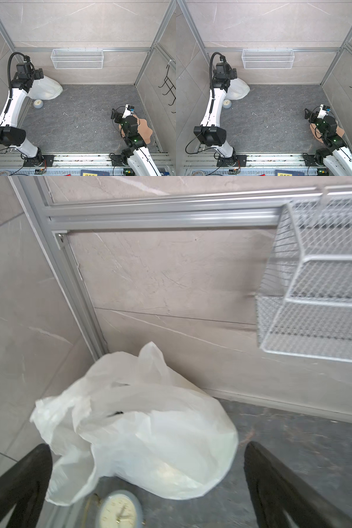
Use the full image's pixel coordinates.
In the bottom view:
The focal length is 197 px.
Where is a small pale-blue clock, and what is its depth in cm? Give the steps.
Position in the image: (119, 511)
Edges: (99, 508), (141, 508)
Size in pixels = 141 - 99 = 42 px
True size ≈ 7.8 cm
Depth = focal length * true size / size in pixels = 197 * 7.8 / 42 = 36.6 cm
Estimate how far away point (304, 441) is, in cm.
43.8
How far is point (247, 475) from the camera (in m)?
0.092
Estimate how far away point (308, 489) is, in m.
0.062
